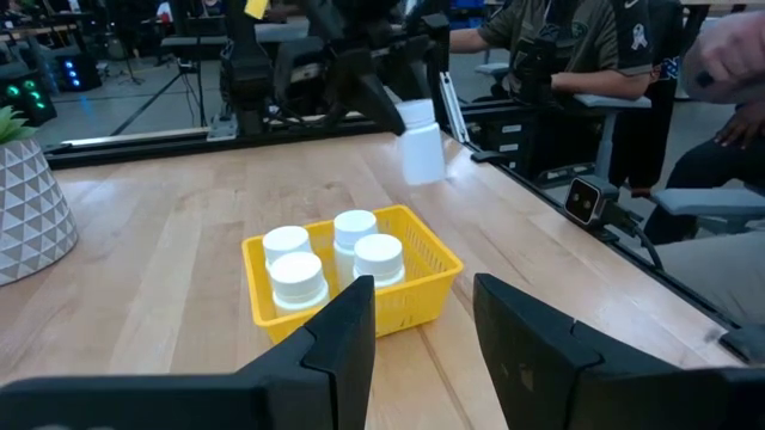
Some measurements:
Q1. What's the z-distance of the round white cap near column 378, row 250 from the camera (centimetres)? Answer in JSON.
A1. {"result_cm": 27.9}

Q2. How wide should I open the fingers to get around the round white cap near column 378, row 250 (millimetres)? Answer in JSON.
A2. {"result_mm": 33}

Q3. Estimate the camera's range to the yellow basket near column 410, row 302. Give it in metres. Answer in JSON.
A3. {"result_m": 0.281}

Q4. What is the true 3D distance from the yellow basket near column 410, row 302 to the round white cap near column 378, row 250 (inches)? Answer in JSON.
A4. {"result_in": 1.8}

